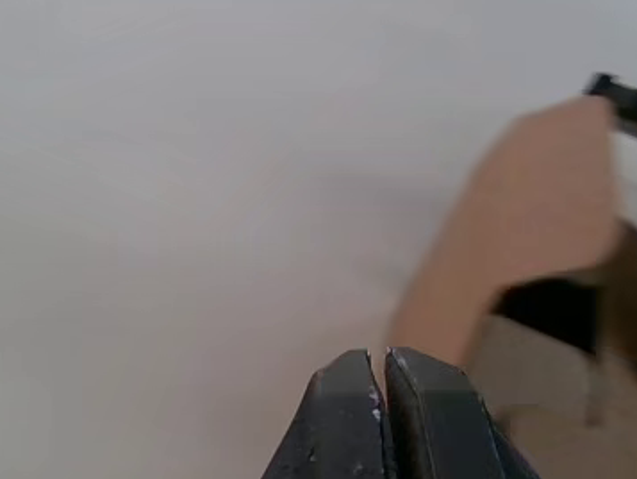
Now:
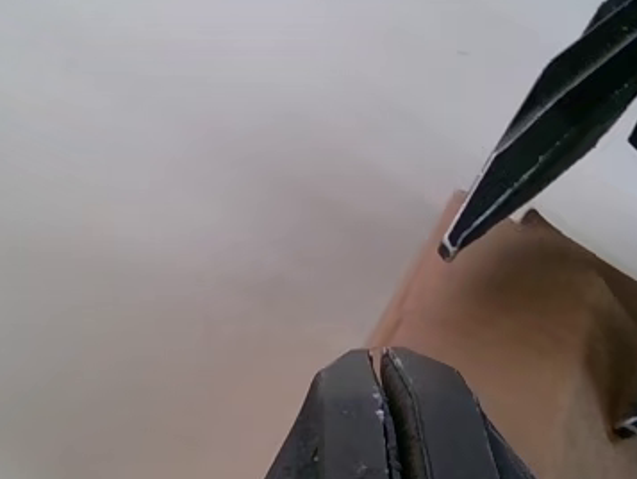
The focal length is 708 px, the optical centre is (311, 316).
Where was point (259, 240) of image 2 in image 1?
[333, 243]
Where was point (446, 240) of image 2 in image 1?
moved
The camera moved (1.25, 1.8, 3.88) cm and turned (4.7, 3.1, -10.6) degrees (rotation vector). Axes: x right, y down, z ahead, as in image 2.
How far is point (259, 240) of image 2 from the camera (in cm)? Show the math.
In image 1: (333, 243)
Lens distortion: small
Corrected for the turn = (333, 243) rotated by (-4.7, -3.1, 10.6) degrees = (303, 303)
Parallax in y = 303 - 240 = 63 px
Pixels from centre = 303 - 316 = -13 px
Depth = (focal length * move down - pixels from centre * move ahead) / parallax = (708 * 1.8 - (-13) * 3.88) / 63 = (1274.4 - (-50.44)) / 63 = 1324.84 / 63 = 21.0 cm
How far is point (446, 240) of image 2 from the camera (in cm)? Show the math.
In image 1: it moved, so can't triangulate
Depth ≈ 13.4 cm
